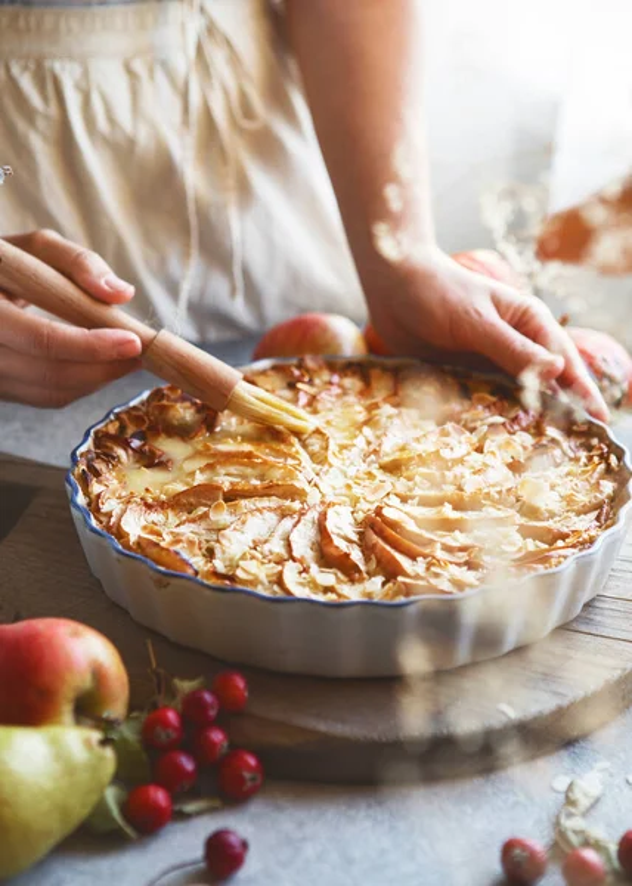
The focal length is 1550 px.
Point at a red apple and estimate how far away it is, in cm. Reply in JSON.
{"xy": [312, 337], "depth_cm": 101.9}
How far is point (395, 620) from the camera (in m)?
0.702
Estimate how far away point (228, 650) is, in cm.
73.1
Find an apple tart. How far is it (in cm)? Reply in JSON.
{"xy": [353, 483], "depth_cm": 81.0}
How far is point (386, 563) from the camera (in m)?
0.735
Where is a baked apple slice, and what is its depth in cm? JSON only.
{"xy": [341, 541], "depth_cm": 74.7}
